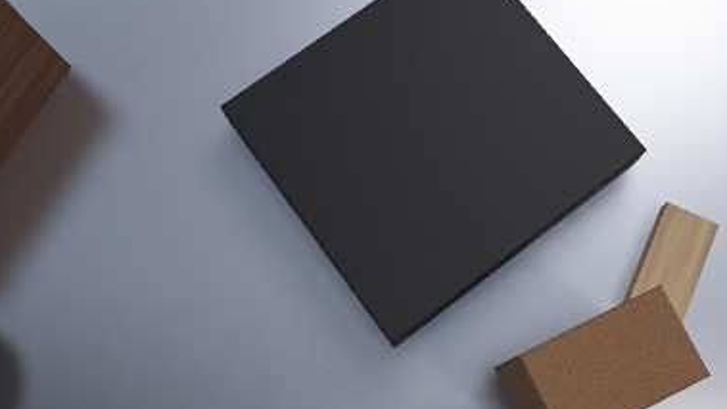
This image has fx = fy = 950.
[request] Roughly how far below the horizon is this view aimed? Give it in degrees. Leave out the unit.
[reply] 78
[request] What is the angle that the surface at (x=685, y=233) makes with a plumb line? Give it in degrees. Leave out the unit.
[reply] 90
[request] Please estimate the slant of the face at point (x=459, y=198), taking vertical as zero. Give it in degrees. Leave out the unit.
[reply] 90
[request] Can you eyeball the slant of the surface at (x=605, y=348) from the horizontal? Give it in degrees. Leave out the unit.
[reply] 0
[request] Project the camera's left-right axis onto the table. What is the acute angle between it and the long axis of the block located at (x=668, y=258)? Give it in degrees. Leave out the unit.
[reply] 64
